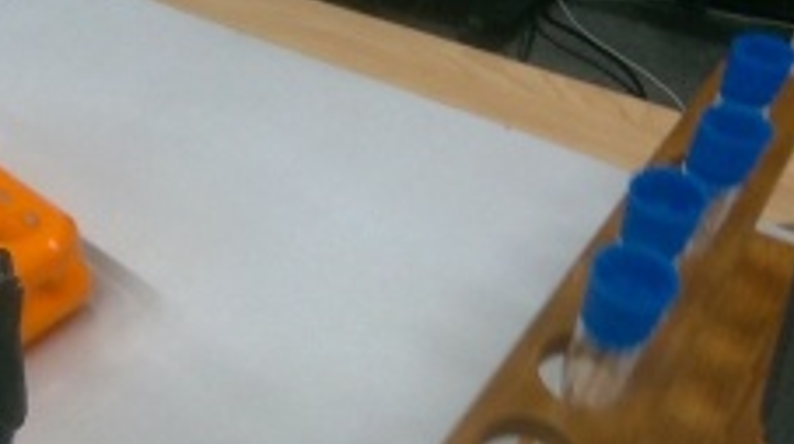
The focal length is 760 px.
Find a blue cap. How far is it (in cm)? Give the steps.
Position in the image: (631, 281)
Opposite edges: (617, 347), (642, 249)
Size in pixels = √((642 − 617)² + (347 − 249)²) = 101 px
Real size ≈ 2.0 cm
Distance = focal length × real size / size in pixels = 760 × 2.0 / 101 = 15.0 cm
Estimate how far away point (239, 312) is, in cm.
31.5
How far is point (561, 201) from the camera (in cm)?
35.5
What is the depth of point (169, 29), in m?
0.51
